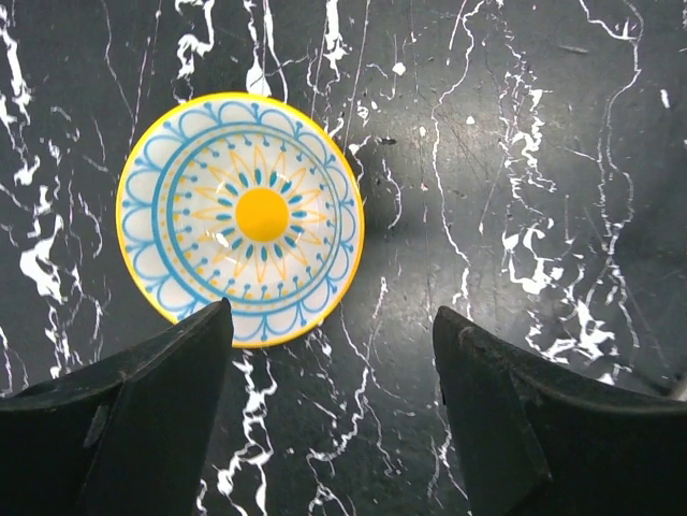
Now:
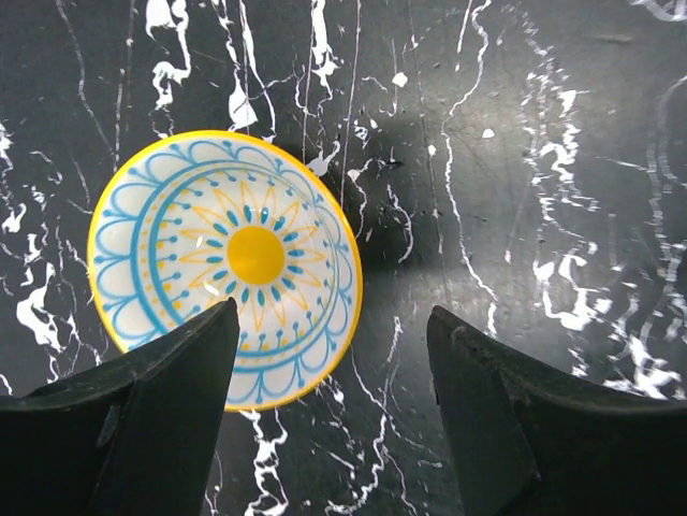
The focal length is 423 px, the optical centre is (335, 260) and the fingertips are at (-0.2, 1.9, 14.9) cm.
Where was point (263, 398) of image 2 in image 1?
[268, 335]
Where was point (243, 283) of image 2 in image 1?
[248, 240]
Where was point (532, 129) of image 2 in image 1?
[506, 119]
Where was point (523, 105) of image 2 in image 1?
[500, 99]
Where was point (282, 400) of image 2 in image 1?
[286, 337]
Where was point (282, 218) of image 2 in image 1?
[289, 182]
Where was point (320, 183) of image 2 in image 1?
[334, 145]
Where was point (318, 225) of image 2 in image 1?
[323, 188]
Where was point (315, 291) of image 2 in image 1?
[315, 248]
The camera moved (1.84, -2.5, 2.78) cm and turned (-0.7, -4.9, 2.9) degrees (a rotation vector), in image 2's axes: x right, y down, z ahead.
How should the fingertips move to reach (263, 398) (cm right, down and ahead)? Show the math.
In image 1: (268, 335)
Lens distortion: small
With the camera's turn undone = (268, 335) rotated by (0.7, 4.9, -2.9) degrees = (308, 331)
Shift in y = 331 − 398 = -67 px
Pixels from centre = 331 − 260 = 71 px
Depth = (focal length × move down − pixels from centre × move ahead) ÷ shift = (423 × (-2.5) − 71 × 2.78) ÷ (-67) = (-1057.5 − 197.38) ÷ (-67) = -1254.88 ÷ (-67) = 18.7 cm
Right of the camera = (x − centre x) × depth ÷ focal length = (263 − 335) × 18.7 ÷ 423 = -3.2 cm
Down from the camera = (y − centre y) × depth ÷ focal length = (398 − 260) × 18.7 ÷ 423 = 6.1 cm
Offset = (right, down, depth) − fingertips = (-3.2, 6.1, 18.7) − (-0.2, 1.9, 14.9) = (-3.0, 4.2, 3.8) cm
Between the fingers? no
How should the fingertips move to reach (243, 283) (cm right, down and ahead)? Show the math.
In image 1: (248, 240)
Lens distortion: small
With the camera's turn undone = (248, 240) rotated by (0.7, 4.9, -2.9) degrees = (284, 239)
Shift in y = 239 − 283 = -44 px
Pixels from centre = 239 − 260 = -21 px
Depth = (focal length × move down − pixels from centre × move ahead) ÷ shift = (423 × (-2.5) − (-21) × 2.78) ÷ (-44) = (-1057.5 − (-58.38)) ÷ (-44) = -999.12 ÷ (-44) = 22.7 cm
Right of the camera = (x − centre x) × depth ÷ focal length = (243 − 335) × 22.7 ÷ 423 = -4.9 cm
Down from the camera = (y − centre y) × depth ÷ focal length = (283 − 260) × 22.7 ÷ 423 = 1.2 cm
Offset = (right, down, depth) − fingertips = (-4.9, 1.2, 22.7) − (-0.2, 1.9, 14.9) = (-4.7, -0.7, 7.8) cm
Between the fingers? no
